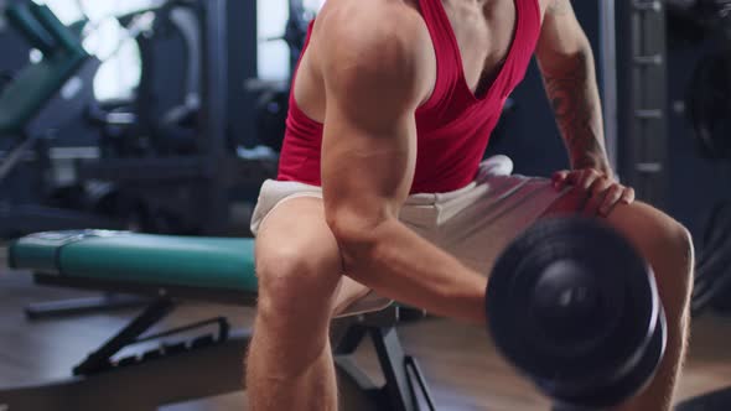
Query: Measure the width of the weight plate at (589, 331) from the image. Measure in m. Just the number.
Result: 0.20
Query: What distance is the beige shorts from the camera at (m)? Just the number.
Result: 2.25
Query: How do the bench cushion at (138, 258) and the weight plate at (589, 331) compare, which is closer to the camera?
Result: weight plate
